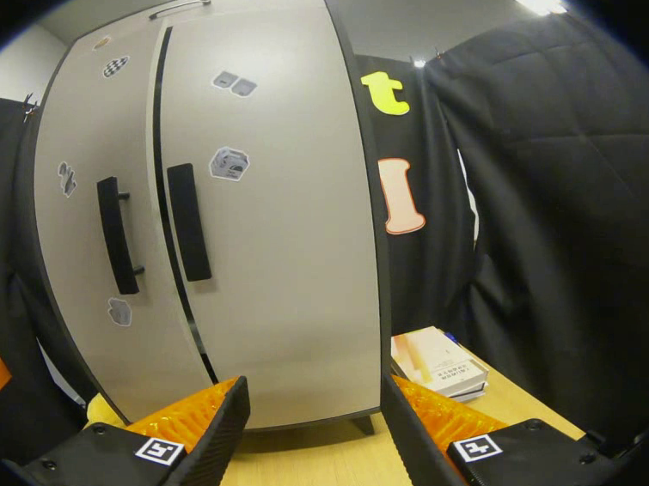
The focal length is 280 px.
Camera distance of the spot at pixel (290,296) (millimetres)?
314 mm

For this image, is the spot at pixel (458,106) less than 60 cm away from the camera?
no

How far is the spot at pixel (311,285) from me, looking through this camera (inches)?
12.6 in

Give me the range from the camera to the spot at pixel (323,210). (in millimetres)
314 mm

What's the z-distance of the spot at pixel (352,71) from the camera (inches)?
11.9 in

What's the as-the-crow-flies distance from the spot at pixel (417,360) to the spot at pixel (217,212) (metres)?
0.567 m

